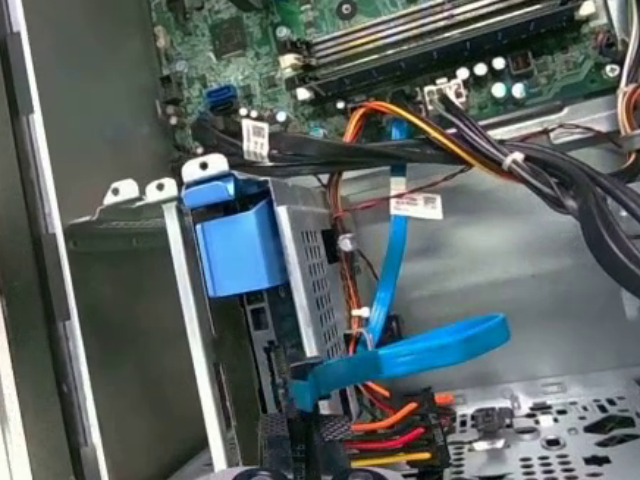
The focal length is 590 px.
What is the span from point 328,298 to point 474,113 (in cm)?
13.9

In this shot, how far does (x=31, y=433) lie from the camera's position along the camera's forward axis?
197 millimetres

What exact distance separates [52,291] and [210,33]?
8.15 inches

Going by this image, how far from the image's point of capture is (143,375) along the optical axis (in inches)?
10.53

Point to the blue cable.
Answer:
[400, 357]

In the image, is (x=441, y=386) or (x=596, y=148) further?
(x=441, y=386)

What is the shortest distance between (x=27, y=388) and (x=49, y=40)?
5.43 inches

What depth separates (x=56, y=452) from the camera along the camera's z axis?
0.195 meters

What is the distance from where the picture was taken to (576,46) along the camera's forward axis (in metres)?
0.300

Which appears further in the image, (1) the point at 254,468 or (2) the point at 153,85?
(2) the point at 153,85

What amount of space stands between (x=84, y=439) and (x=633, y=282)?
19.3 centimetres

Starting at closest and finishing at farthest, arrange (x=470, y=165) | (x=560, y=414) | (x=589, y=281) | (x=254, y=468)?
1. (x=254, y=468)
2. (x=470, y=165)
3. (x=560, y=414)
4. (x=589, y=281)

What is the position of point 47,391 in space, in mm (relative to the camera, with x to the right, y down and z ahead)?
(-94, 53, 195)

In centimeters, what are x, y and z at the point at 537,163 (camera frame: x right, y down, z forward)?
(9.2, -3.3, 25.5)

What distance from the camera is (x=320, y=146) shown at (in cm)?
26.4

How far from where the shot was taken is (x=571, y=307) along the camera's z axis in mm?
321

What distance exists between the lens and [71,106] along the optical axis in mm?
235

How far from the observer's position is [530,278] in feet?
1.068
